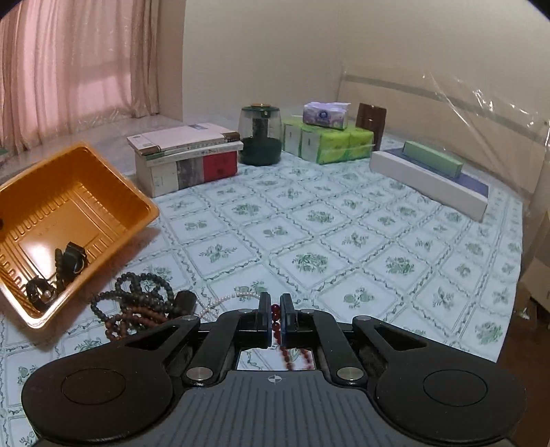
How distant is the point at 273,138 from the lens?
65.7 cm

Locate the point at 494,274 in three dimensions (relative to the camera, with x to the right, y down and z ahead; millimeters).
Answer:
(399, 66, 335)

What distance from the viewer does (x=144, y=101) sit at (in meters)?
1.596

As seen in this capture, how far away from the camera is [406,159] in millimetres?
667

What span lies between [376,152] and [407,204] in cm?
21.2

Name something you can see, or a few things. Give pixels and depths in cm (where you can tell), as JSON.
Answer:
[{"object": "orange tray", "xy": [138, 199], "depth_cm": 36.7}, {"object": "red bead bracelet", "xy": [275, 322]}, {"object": "glass jar", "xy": [260, 136]}, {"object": "green floral-patterned cloth", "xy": [344, 241], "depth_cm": 40.5}, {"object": "pearl strand", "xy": [237, 295]}]

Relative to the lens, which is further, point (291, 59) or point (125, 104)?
point (125, 104)

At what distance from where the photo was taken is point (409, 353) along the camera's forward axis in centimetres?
6.0

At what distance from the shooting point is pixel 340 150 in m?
0.721

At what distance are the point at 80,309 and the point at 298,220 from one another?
0.367 m

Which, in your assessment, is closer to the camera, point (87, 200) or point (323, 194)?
point (87, 200)

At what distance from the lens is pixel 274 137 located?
2.153ft

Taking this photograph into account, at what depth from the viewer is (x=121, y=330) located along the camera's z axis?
0.732ft

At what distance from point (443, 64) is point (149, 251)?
1.814 m

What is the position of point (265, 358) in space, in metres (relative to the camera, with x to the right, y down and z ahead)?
(-0.008, 0.113, 0.225)

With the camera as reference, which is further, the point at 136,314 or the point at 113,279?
the point at 113,279

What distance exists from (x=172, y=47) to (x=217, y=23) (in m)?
0.321

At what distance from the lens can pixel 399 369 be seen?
0.055 metres
